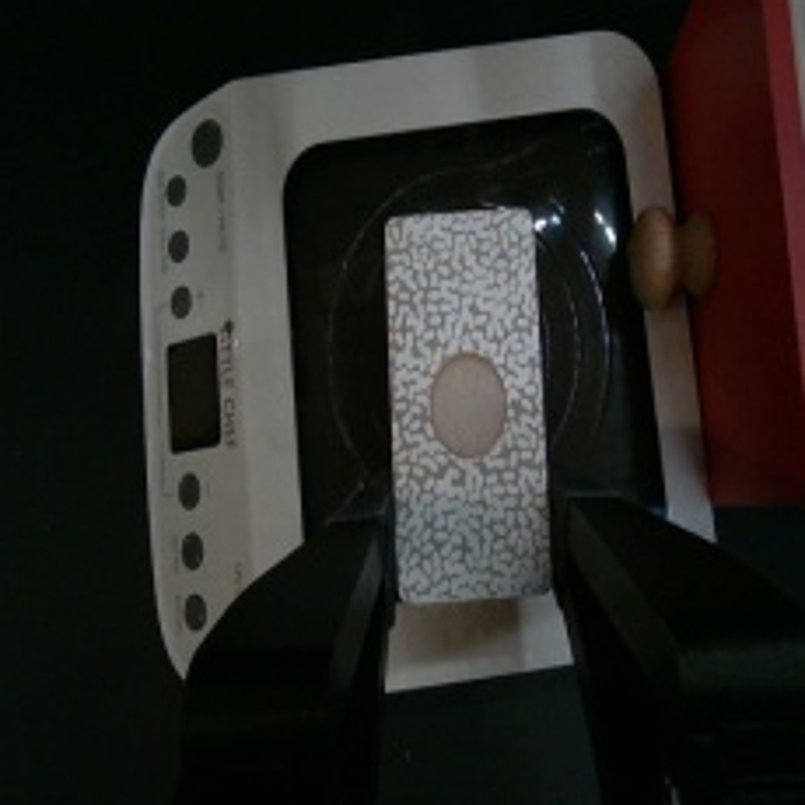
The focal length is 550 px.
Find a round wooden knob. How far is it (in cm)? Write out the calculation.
Position in the image: (659, 257)
Opposite edges: (628, 259), (715, 259)
Apparent span = 715 − 628 = 87 px
Actual span ≈ 2.4 cm
Distance = focal length × actual span / apparent span = 550 × 2.4 / 87 = 15.2 cm
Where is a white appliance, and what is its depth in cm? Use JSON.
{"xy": [243, 369], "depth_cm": 18.1}
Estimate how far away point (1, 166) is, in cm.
20.4
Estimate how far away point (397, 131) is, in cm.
18.6
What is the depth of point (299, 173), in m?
0.187
